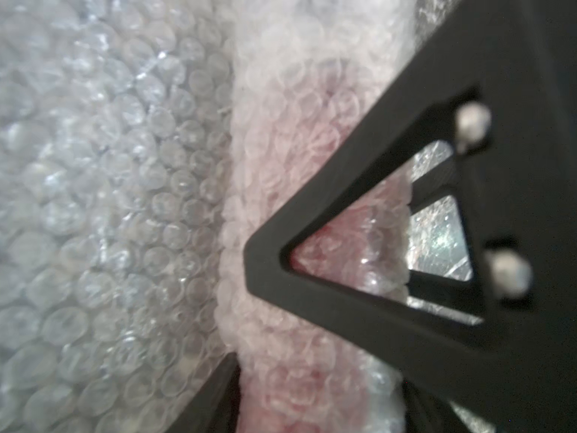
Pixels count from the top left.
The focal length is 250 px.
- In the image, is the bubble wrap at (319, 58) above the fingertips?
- Yes.
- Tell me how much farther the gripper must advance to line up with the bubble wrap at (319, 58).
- Looks like 0.8 in.
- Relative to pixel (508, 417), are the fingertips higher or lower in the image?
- The fingertips are higher in the image.
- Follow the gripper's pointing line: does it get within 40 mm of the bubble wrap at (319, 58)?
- no
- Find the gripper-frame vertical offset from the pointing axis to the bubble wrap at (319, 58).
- Move the gripper 3.7 in up.
